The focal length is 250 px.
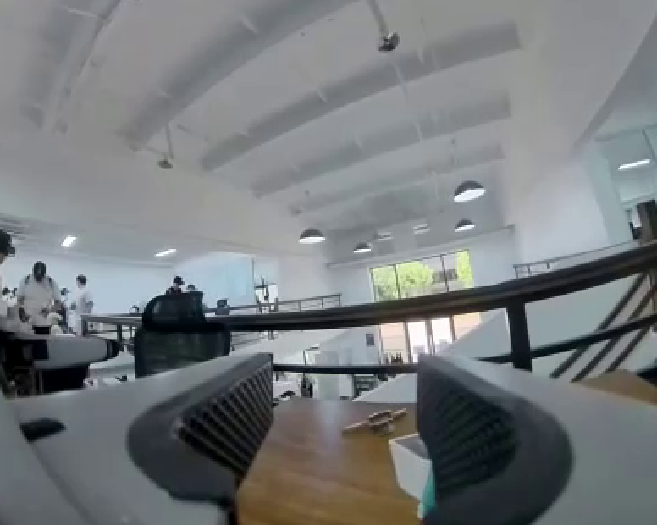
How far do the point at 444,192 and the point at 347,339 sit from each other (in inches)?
198.15

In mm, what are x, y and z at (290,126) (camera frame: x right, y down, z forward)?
(-615, -2119, 3612)

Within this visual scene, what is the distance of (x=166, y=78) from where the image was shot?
232.8 cm

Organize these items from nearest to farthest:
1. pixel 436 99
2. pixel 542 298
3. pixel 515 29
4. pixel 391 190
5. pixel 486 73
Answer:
pixel 542 298 < pixel 515 29 < pixel 486 73 < pixel 436 99 < pixel 391 190

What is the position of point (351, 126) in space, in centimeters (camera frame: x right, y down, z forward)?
(38.1, -230.3, 391.7)

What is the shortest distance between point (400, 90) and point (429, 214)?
10.968ft

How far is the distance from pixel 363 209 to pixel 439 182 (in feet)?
6.517

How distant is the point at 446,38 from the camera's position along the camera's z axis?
7.377 ft

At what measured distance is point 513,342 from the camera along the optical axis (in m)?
0.687

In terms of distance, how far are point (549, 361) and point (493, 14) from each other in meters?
3.723

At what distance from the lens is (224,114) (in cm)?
327.0

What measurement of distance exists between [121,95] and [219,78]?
4.665ft

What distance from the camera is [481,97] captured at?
322.7 cm

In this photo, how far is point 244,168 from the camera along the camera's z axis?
479.5cm

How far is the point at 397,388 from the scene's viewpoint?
2337 millimetres

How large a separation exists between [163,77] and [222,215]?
3.060 m

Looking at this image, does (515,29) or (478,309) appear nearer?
(478,309)

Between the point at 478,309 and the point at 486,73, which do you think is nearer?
the point at 478,309

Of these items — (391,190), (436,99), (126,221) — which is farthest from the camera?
(391,190)

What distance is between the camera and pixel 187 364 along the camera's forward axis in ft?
3.309

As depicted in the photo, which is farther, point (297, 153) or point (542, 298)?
point (297, 153)

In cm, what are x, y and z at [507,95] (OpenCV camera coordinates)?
(302.2, -272.0, 315.9)

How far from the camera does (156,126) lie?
9.653 ft
